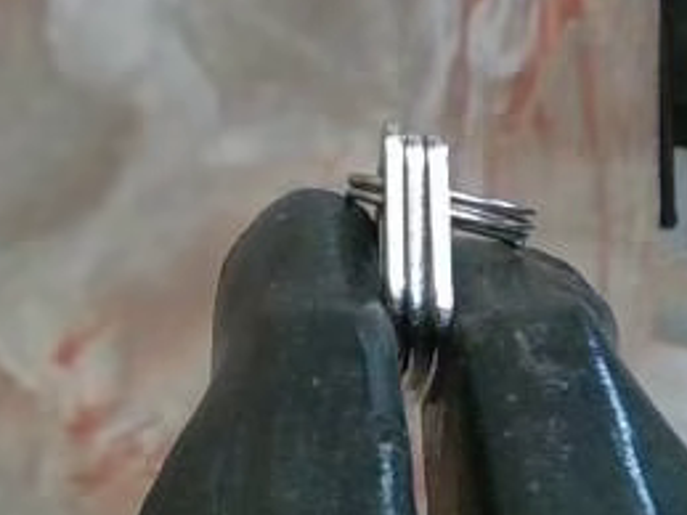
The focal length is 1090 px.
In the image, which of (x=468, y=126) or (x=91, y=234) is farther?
(x=468, y=126)

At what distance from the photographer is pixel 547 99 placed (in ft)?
1.91

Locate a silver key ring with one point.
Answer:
(423, 224)

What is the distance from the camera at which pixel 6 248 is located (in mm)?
254

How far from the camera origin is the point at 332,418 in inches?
2.52

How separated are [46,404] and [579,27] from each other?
42.7cm

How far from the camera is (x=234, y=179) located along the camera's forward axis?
331 mm

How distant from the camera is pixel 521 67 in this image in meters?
0.54

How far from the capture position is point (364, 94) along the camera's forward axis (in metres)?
0.40

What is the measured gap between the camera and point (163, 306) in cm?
31.2

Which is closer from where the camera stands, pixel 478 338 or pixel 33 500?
pixel 478 338

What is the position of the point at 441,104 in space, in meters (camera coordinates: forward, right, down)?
(0.458, 0.042, -0.065)

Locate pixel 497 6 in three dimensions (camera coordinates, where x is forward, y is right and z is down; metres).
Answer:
(0.495, 0.071, -0.116)

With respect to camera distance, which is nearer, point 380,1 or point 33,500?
point 33,500

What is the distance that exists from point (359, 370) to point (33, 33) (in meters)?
0.20

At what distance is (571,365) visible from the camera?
70mm

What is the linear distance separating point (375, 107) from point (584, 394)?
1.130 feet
